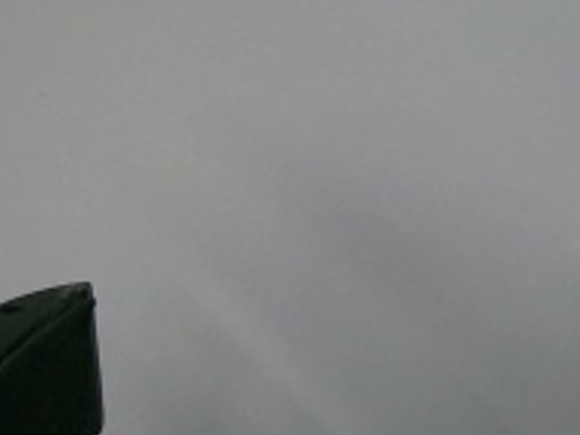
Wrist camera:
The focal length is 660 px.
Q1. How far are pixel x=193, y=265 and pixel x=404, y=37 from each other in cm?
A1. ~9.4 cm

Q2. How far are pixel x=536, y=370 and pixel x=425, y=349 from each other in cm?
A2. ~2.3 cm

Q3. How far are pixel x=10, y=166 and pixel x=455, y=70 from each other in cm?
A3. ~12.3 cm

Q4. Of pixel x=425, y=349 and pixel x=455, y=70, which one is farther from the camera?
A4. pixel x=455, y=70

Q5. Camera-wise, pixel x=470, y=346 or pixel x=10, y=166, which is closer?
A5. pixel x=470, y=346

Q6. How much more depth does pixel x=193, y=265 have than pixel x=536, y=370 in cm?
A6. ~2.6 cm

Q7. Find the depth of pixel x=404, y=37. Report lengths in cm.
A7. ~19.3 cm

